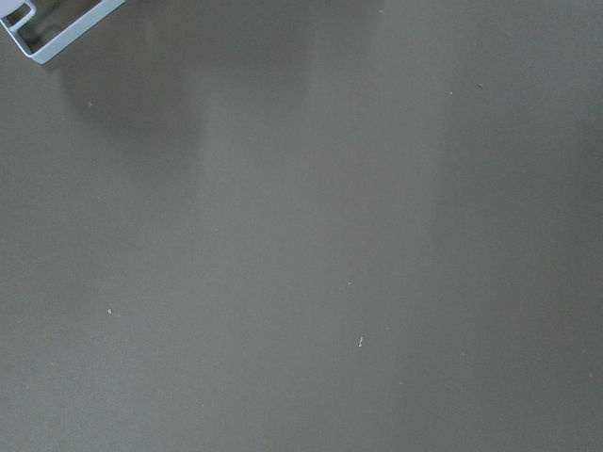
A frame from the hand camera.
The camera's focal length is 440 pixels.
1. Along the viewing direction, how far away is pixel (x=133, y=411)?
0.327 m
2. Along the viewing direction, how far away is pixel (x=478, y=218)?
0.322 m
3. Along the viewing direction, how far away is pixel (x=32, y=372)?
0.327 m
